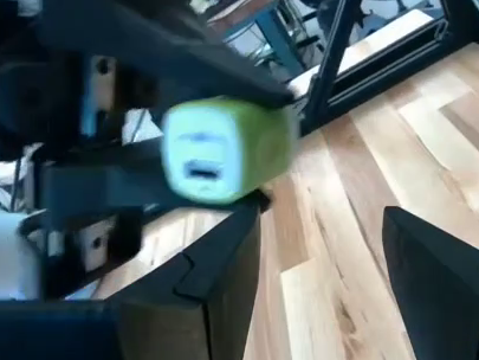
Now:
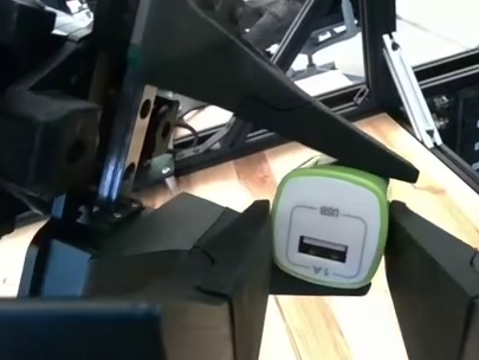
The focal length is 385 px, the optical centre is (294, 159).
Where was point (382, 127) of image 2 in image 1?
[471, 59]
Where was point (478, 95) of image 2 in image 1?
out of view
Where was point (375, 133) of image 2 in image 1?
[462, 67]
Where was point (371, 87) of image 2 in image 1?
[451, 17]
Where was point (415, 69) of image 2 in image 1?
out of view
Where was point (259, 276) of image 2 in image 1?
on the gripper
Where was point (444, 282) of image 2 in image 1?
on the gripper
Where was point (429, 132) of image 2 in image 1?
out of view
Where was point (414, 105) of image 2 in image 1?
out of view
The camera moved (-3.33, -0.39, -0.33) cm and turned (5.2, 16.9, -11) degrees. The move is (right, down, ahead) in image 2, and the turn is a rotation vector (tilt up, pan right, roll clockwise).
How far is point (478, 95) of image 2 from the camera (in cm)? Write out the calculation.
In image 1: out of view, so can't triangulate
Estimated depth ≈ 55.9 cm
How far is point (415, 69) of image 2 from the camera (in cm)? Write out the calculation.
In image 1: out of view, so can't triangulate
Estimated depth ≈ 57.4 cm
